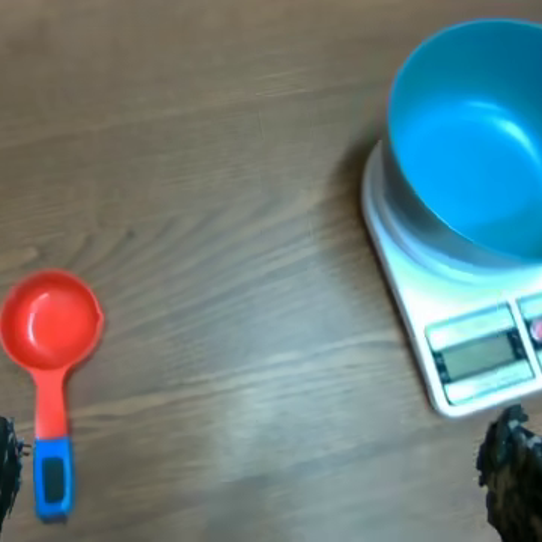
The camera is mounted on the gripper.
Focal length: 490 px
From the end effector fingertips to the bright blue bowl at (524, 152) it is 36 centimetres.
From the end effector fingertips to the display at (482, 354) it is 29 centimetres.
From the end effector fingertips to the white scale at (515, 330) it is 31 centimetres.
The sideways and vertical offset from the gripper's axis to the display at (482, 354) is 16 centimetres right and 13 centimetres down.
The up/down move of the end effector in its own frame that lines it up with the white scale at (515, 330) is 12 centimetres down.
